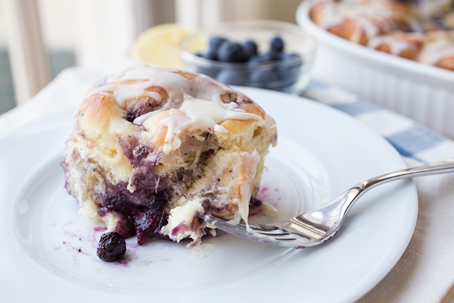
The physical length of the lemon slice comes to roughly 2 inches.
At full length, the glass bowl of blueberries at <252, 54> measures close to 4 inches.
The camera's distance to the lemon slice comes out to 22 inches.
